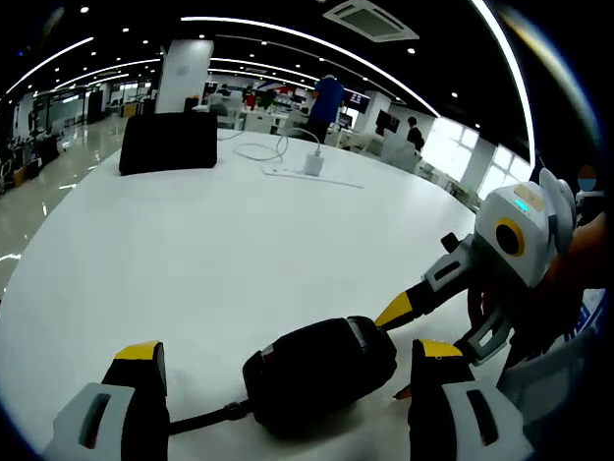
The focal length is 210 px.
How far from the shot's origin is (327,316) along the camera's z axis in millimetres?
190

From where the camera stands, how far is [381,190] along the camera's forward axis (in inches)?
25.16

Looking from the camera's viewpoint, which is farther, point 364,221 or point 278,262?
point 364,221

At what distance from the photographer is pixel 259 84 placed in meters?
4.975

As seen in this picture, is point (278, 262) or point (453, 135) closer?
point (278, 262)

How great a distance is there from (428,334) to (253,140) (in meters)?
0.819

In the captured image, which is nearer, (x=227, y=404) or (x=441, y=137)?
(x=227, y=404)

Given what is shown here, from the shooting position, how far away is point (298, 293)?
0.205 metres

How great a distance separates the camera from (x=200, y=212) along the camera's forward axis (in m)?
0.271

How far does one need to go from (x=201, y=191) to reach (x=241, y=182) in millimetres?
88

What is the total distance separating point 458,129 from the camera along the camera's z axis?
4031 millimetres

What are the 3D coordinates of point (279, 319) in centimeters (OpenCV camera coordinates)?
(-2.4, 7.9, 17.3)

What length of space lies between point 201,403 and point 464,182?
19.069 feet

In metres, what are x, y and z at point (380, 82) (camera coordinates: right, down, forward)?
(2.038, -4.051, 4.375)

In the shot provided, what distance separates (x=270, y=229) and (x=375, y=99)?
21.739 ft

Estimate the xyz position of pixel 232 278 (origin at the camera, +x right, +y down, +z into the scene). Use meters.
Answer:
(-0.074, 0.048, 0.195)

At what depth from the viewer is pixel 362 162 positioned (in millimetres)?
982

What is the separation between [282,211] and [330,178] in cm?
27.8

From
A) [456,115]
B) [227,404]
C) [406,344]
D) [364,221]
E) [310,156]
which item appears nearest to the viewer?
[227,404]

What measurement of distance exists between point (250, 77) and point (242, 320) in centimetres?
677.0

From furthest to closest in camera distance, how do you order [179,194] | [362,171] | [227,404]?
[362,171] → [179,194] → [227,404]

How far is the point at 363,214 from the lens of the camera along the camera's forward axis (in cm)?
41.8

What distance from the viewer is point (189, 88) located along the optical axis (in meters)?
3.530
